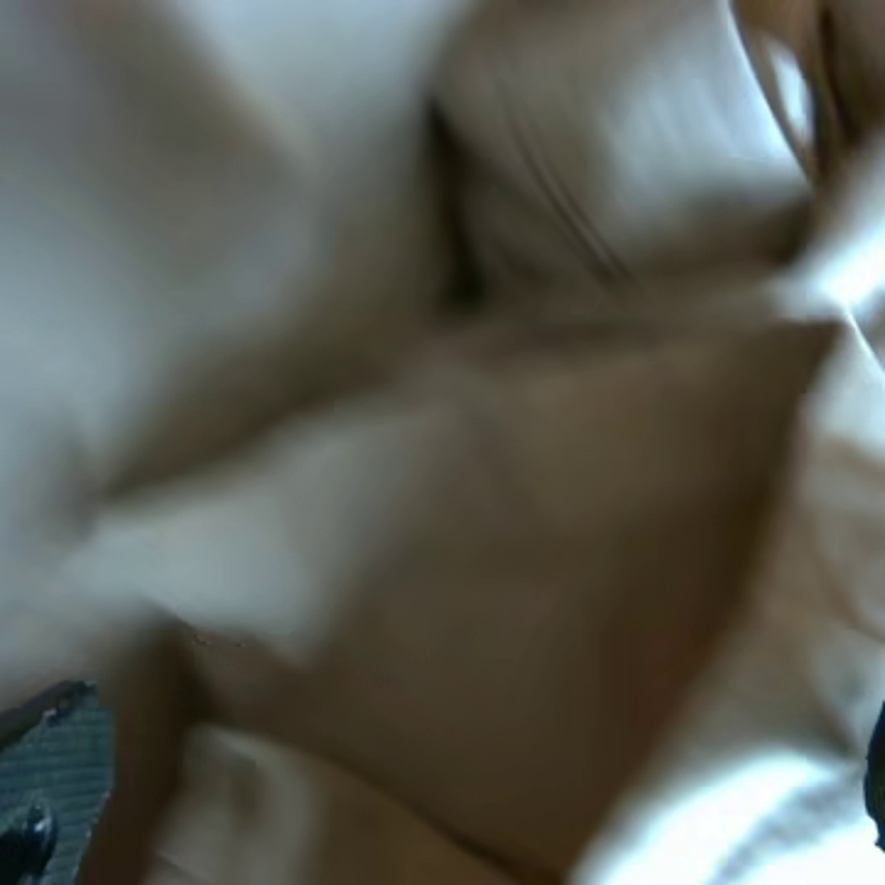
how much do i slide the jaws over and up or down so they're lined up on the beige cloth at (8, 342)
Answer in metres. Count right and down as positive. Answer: (-0.062, -0.039)
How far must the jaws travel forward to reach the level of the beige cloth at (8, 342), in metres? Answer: 0.027
